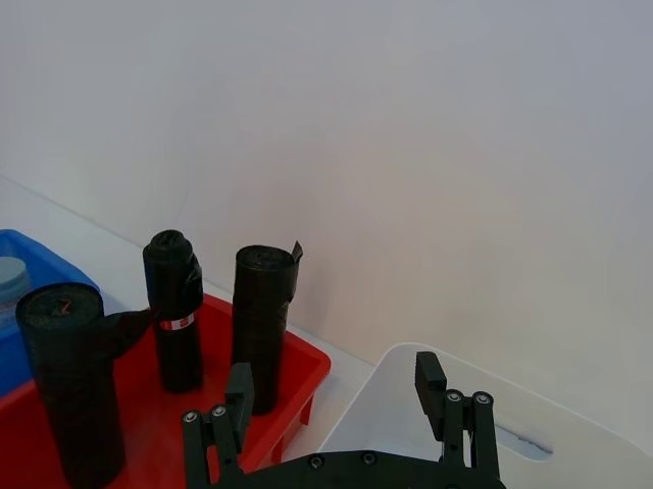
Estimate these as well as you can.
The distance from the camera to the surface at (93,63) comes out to 19.1 inches.
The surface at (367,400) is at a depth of 11.9 inches.
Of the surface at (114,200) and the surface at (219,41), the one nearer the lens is the surface at (219,41).
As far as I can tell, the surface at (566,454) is 11.5 inches from the camera.
